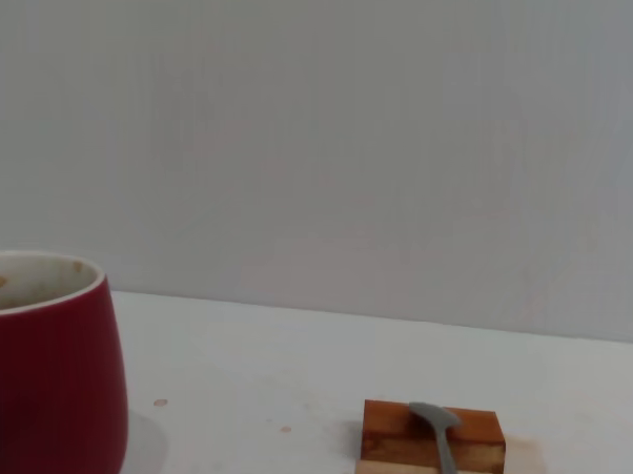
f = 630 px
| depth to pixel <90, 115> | 0.445 m |
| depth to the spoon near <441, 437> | 0.275 m |
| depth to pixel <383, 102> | 0.411 m |
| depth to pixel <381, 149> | 0.420 m |
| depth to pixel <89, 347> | 0.220 m |
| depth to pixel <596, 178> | 0.404 m |
